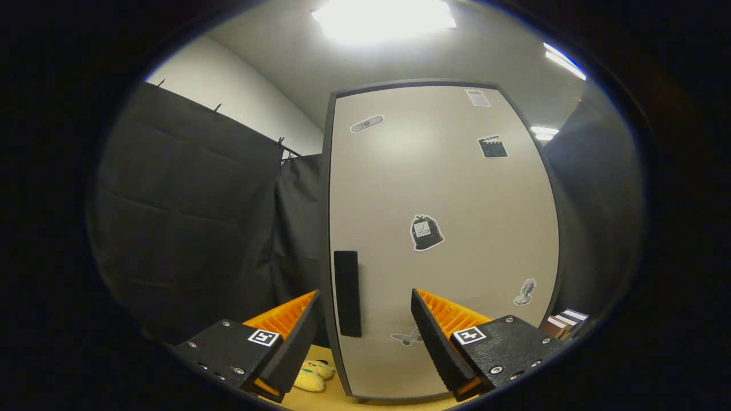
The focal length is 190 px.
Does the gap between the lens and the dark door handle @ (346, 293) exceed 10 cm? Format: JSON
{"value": true}
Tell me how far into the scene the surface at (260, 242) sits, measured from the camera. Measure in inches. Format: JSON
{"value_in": 40.7}
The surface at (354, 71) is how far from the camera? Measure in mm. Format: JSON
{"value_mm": 1566}
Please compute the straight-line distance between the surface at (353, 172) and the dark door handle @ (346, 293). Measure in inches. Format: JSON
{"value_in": 8.0}
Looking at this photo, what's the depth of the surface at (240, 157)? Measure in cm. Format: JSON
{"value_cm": 96.9}
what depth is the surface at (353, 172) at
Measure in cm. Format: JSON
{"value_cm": 27.8}
